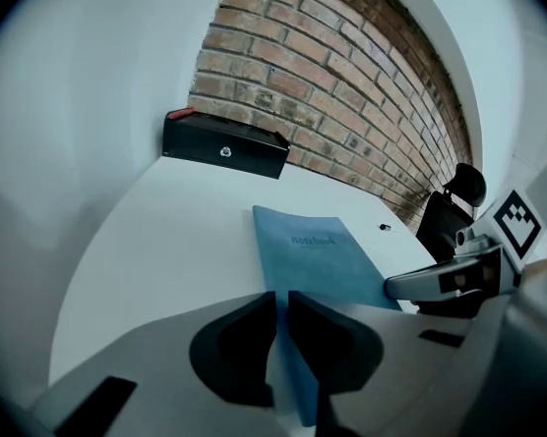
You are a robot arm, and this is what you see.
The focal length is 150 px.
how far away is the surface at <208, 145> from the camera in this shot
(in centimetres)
The range from the camera to the surface at <208, 145> is 24.6 cm.

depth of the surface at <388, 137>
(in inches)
The surface at <388, 137> lies at roughly 17.3 in from the camera.

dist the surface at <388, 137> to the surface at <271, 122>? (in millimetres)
The 3D distance between the surface at <388, 137> and the surface at <271, 122> comes to 452 mm.

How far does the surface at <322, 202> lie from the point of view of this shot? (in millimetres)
The surface at <322, 202> sits 316 mm from the camera.

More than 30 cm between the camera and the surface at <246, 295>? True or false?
False

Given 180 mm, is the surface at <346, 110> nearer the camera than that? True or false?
False

